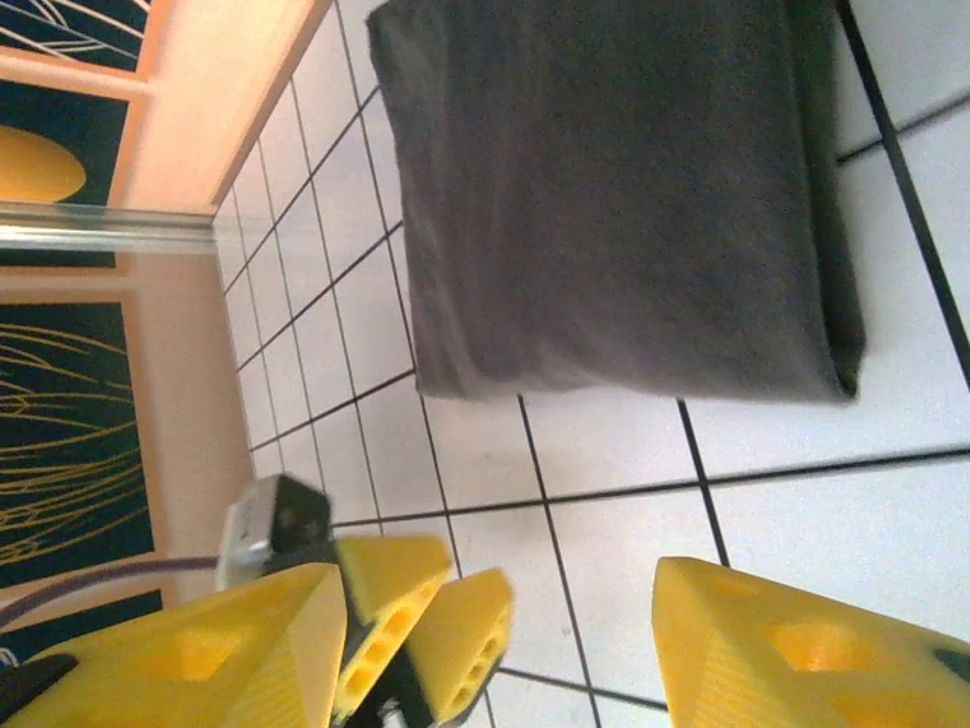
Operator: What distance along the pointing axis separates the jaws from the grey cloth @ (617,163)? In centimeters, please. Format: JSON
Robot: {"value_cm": 17.1}
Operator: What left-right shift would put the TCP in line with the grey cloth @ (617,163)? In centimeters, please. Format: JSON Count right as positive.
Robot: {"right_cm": 4.8}
